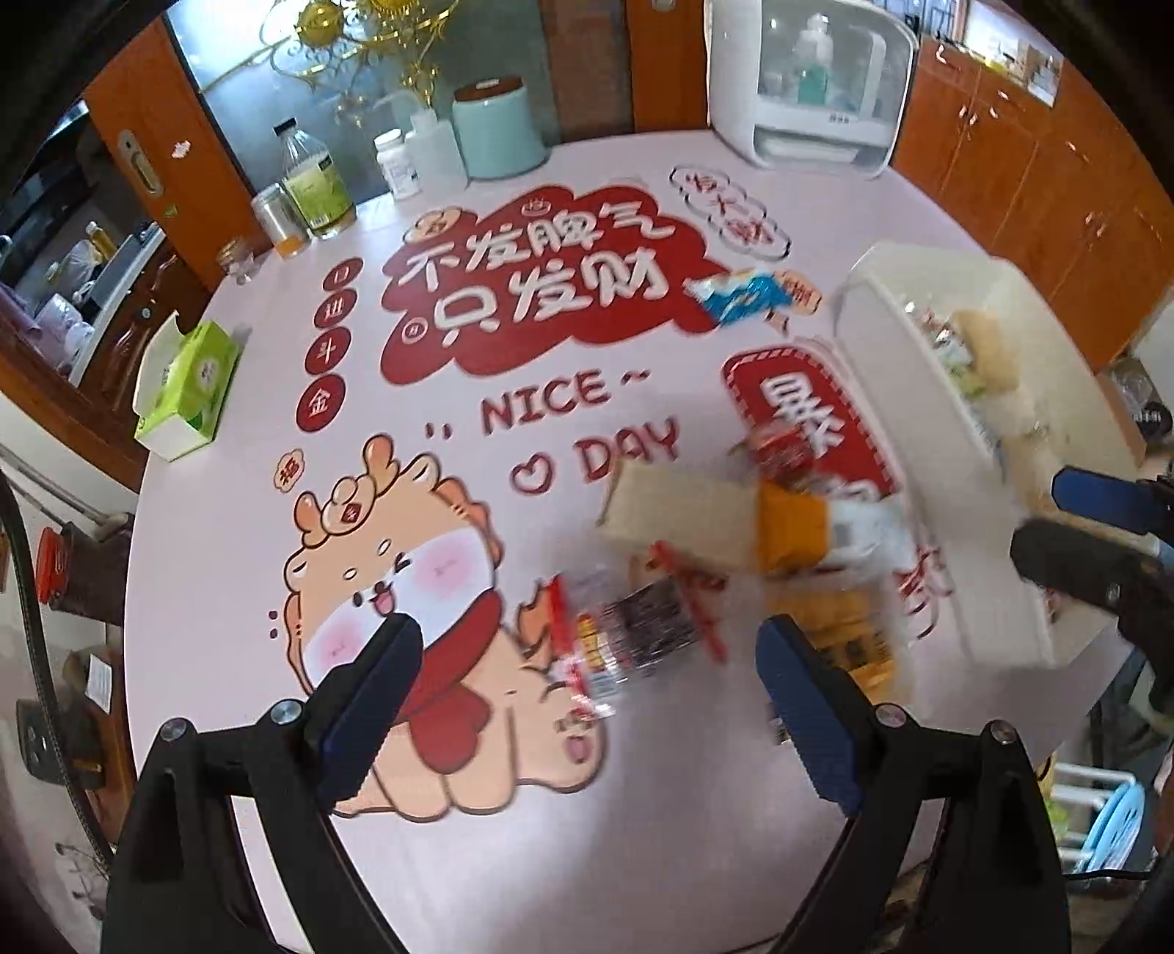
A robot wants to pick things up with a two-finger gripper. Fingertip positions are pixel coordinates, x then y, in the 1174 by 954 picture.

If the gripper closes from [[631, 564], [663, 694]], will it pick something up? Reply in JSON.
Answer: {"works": true}

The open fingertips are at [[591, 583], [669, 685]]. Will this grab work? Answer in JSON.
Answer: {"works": true}

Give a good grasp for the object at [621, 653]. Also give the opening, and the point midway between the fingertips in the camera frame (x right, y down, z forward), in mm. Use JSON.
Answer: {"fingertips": [[610, 585], [651, 688]], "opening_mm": 63, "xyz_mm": [26, 76, 238]}

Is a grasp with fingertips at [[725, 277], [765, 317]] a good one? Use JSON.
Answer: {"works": true}

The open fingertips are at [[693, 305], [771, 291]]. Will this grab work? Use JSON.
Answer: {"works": false, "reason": "finger_hits_object"}

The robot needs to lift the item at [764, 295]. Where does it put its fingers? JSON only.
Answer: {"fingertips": [[716, 272], [776, 320]]}

